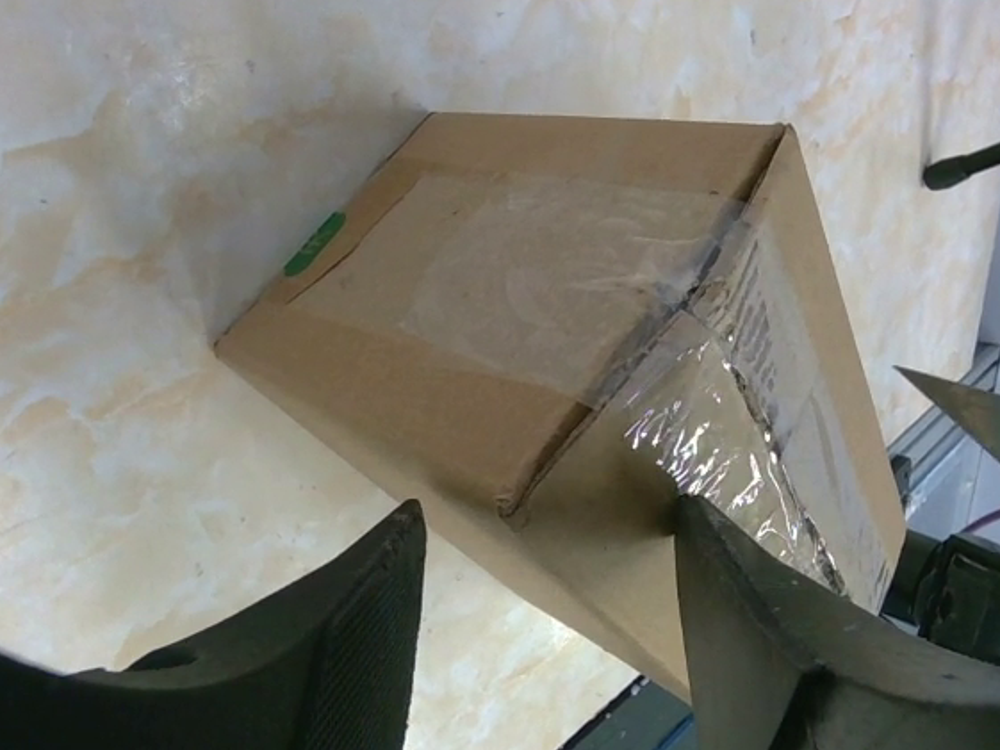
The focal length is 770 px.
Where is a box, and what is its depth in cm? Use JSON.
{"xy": [549, 334], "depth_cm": 14.1}
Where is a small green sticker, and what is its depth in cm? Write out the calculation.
Pixel: (328, 228)
Opposite edges: (288, 275), (343, 214)
Size in pixels = sqrt((343 - 288)^2 + (275 - 214)^2) = 82 px
True size ≈ 2.3 cm
Depth = focal length * true size / size in pixels = 770 * 2.3 / 82 = 21.6 cm
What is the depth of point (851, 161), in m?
0.420
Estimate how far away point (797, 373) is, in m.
0.166
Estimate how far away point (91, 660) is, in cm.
20.1
